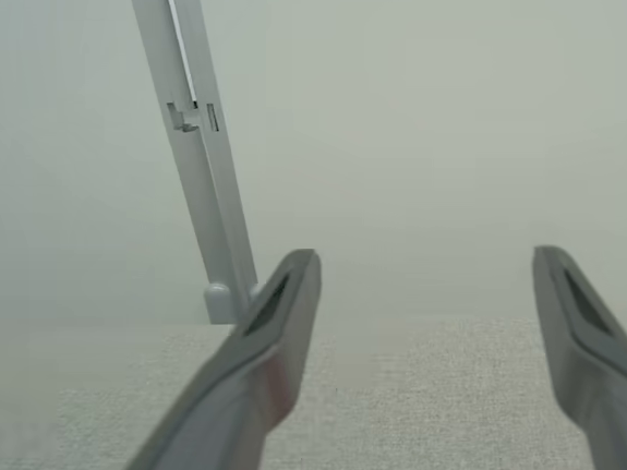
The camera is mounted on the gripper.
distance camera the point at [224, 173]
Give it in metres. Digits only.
0.738
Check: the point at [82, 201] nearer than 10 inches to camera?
no
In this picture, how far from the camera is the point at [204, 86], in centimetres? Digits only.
68.8
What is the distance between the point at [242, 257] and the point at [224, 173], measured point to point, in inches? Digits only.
5.0
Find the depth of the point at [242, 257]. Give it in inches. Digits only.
31.1
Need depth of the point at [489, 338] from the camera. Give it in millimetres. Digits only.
417
